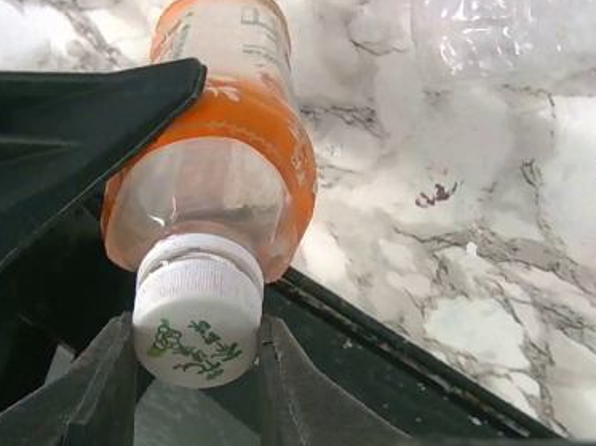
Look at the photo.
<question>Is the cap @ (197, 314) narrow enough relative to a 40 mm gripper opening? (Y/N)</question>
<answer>Y</answer>
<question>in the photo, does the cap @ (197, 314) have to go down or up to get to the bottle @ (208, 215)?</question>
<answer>up</answer>
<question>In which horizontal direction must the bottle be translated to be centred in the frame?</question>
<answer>right</answer>
